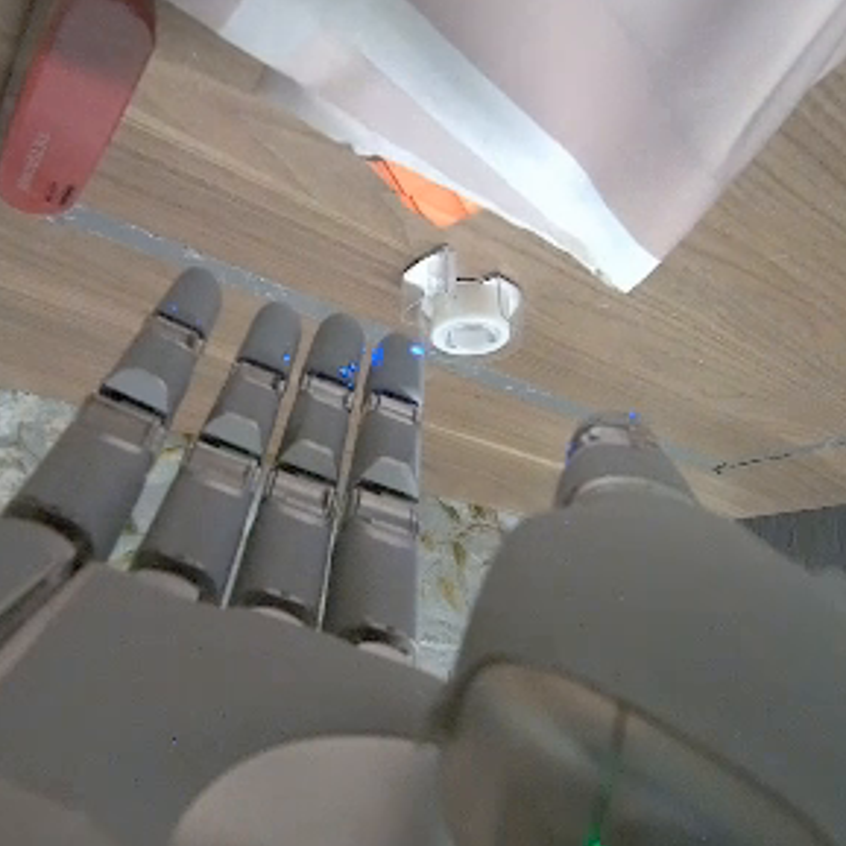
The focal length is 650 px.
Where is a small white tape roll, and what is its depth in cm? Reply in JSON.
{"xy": [472, 305], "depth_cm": 33.8}
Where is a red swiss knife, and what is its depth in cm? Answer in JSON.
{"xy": [77, 51], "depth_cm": 19.0}
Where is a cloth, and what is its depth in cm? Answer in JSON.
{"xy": [554, 42], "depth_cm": 16.2}
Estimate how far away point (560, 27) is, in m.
0.159
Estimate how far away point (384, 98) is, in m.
0.196
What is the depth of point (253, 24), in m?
0.182
